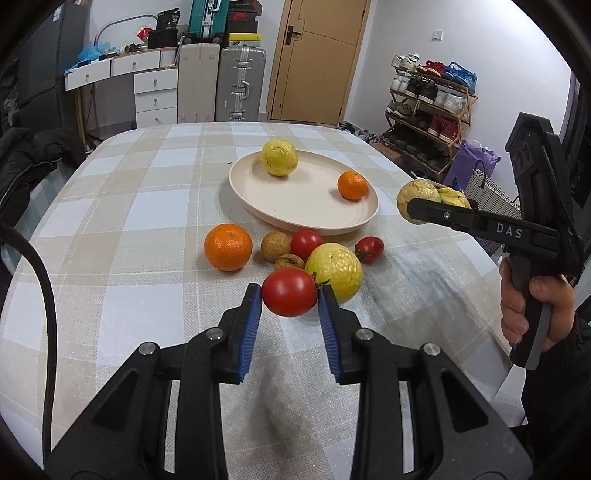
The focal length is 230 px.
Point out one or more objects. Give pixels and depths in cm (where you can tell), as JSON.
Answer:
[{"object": "lemon", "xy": [279, 157], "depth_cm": 34.1}, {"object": "plate", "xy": [255, 201]}, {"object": "table", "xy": [111, 229], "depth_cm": 22.9}, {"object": "mandarin", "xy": [353, 185], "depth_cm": 34.2}]

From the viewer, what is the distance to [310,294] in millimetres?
122

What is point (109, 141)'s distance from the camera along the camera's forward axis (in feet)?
1.40

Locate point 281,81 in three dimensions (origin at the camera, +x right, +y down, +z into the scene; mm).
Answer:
(-88, -1595, 2026)

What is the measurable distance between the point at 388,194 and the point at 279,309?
0.38 m

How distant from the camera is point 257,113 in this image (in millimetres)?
1658

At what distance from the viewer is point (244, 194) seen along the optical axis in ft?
1.07

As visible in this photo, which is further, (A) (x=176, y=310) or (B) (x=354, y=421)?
(A) (x=176, y=310)

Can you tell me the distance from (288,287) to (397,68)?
7.314 feet

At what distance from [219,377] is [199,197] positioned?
284mm

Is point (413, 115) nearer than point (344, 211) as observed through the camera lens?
No

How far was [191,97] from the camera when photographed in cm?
138.0

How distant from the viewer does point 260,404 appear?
13.4cm

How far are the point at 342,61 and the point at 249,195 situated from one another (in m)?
2.69

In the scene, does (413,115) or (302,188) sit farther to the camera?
(413,115)

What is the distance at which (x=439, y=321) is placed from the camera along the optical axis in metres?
0.21

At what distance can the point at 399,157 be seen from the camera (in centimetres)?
172.9

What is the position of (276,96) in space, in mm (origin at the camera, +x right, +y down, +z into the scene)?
(-144, -1451, 2116)
